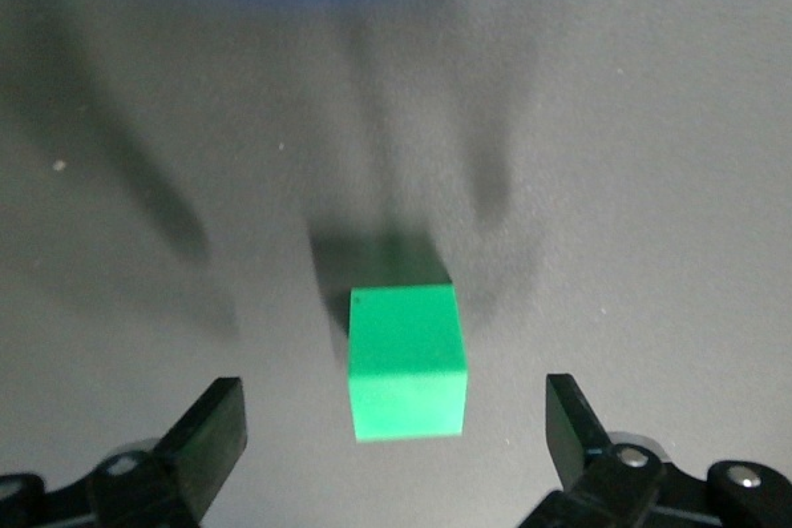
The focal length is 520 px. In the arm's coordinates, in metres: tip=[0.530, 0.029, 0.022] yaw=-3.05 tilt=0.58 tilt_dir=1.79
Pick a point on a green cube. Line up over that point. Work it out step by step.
Green cube: pixel (405, 359)
Spot straight below the gripper: (397, 409)
Offset right in the picture ≈ 0.004 m
Offset up in the picture ≈ 0.024 m
Picture right, in the arm's axes = (cos(yaw), sin(yaw)) = (cos(-3.05), sin(-3.05)) = (-0.996, -0.091)
Picture up, in the arm's axes = (-sin(yaw), cos(yaw)) = (0.091, -0.996)
Move = offset right * picture right + offset up * picture up = 0.004 * (-0.996, -0.091) + 0.024 * (0.091, -0.996) = (-0.002, -0.024) m
Target = tip + move = (0.530, 0.029) + (-0.002, -0.024) = (0.528, 0.005) m
Distance to move = sqrt((-0.002)^2 + (-0.024)^2) = 0.024 m
Lined up already (within 0.02 m)? 0.024 >= 0.02, so no
